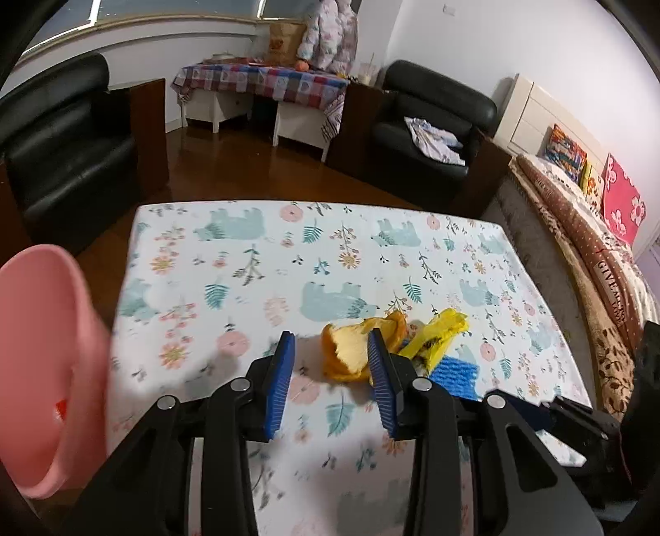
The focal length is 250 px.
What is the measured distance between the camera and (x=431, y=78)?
123.5 centimetres

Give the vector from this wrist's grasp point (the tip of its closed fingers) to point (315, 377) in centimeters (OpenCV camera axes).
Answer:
(-1.1, 3.8, 3.3)

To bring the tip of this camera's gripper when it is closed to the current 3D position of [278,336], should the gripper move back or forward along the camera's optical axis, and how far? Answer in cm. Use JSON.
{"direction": "forward", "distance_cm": 4.6}

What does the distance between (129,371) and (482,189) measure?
4.728ft

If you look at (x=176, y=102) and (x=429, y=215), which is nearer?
(x=429, y=215)

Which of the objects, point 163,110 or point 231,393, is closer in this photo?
point 231,393

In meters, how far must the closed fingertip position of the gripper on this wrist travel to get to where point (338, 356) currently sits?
0.02

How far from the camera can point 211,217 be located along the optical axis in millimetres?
224

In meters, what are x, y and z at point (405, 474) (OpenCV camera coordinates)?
(0.050, 0.138, 0.125)

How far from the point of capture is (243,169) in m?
1.24

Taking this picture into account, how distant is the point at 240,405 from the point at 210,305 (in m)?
0.12

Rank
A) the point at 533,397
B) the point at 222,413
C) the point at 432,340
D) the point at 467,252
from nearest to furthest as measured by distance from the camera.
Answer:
the point at 222,413 → the point at 432,340 → the point at 533,397 → the point at 467,252

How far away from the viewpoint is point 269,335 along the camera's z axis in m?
0.17

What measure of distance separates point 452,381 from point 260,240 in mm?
206

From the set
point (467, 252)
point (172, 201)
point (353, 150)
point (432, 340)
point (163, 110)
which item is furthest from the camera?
point (353, 150)

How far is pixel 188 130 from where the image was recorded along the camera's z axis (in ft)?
4.97

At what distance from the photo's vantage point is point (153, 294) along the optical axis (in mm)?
164

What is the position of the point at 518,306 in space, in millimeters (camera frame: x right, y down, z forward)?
(244, 46, 264)

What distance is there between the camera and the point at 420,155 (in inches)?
43.55

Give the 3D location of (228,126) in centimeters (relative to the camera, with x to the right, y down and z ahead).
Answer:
(-80.6, -113.1, 163.6)

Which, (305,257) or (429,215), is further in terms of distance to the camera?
(429,215)

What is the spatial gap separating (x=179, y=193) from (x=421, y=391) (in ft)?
4.14

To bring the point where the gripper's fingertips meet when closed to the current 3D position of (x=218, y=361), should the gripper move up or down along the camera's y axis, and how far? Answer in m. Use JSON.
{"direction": "down", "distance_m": 0.026}

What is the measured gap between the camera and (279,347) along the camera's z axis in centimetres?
10.7

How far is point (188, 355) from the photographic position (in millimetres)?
148

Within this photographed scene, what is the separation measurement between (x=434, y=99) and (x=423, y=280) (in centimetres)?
163.7

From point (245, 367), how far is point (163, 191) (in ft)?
3.99
